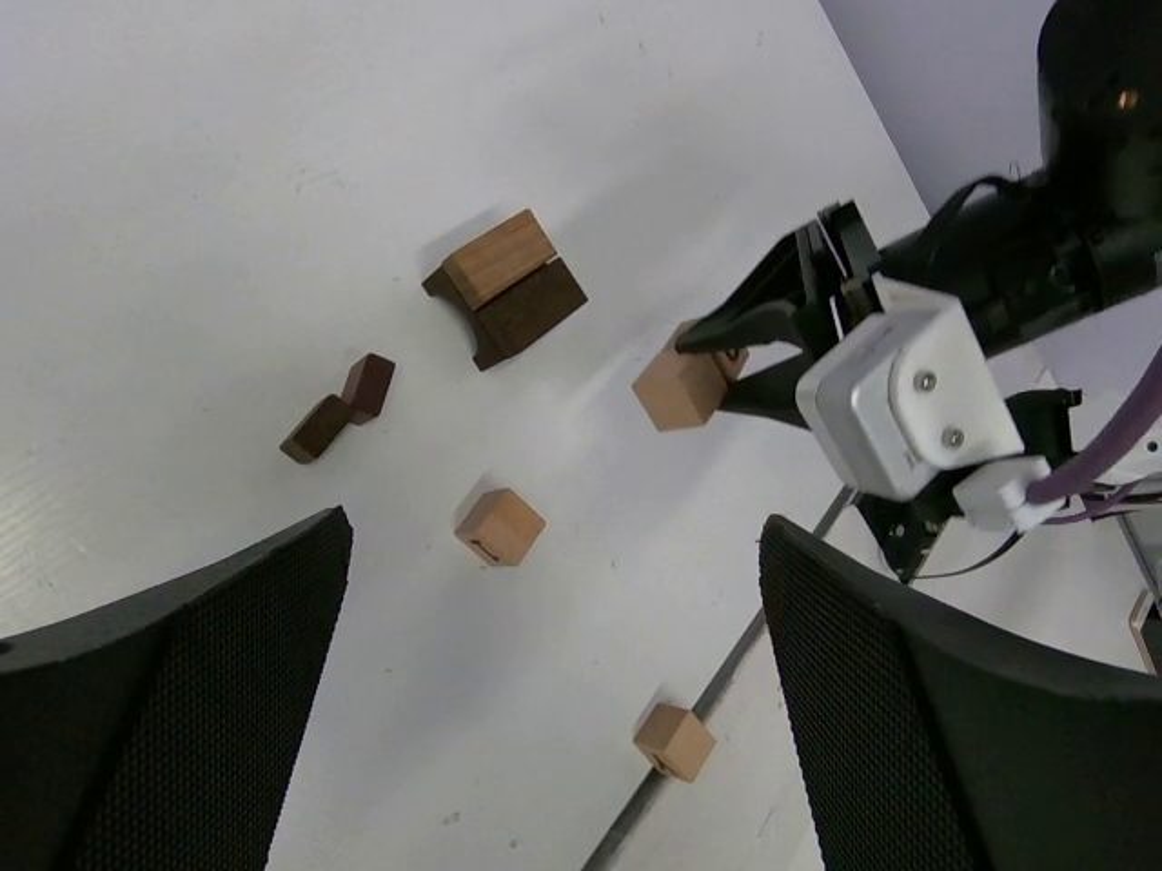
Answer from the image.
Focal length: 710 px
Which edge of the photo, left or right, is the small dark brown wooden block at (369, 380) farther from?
right
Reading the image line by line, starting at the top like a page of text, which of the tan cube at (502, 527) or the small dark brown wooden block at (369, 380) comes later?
the tan cube
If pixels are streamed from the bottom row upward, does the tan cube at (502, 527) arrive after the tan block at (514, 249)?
no
